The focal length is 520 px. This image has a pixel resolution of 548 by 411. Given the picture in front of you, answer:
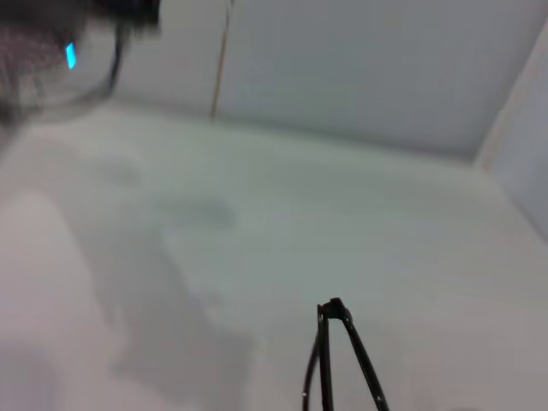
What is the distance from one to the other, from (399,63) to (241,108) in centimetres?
22.2

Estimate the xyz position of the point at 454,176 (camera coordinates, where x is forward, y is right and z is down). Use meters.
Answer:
(0.729, 0.244, -0.042)

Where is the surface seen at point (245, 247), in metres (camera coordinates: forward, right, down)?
(0.506, -0.034, 0.040)

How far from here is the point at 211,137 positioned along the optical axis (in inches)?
26.60

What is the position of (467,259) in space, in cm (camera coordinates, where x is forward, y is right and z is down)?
(56.4, 20.3, 5.7)

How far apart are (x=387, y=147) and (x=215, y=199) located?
316mm

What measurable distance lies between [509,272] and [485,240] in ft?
0.188

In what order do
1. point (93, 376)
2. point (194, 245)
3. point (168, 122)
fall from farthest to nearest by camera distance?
point (168, 122)
point (194, 245)
point (93, 376)

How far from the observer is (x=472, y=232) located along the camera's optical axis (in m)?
0.617

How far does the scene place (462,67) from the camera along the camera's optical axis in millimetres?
719

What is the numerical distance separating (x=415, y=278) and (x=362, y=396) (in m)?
0.158

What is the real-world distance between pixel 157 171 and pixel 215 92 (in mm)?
175

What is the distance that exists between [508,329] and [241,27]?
1.496ft

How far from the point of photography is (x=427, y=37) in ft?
2.250

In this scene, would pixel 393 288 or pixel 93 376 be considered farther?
pixel 393 288

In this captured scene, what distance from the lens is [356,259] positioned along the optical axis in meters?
0.520

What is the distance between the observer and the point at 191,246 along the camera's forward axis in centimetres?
49.2

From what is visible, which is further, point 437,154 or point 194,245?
point 437,154

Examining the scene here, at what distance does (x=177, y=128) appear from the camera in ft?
2.179

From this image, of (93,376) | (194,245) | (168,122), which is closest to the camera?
(93,376)

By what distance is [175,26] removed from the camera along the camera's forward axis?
0.641 m

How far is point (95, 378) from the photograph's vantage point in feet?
1.182

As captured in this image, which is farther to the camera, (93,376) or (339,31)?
(339,31)
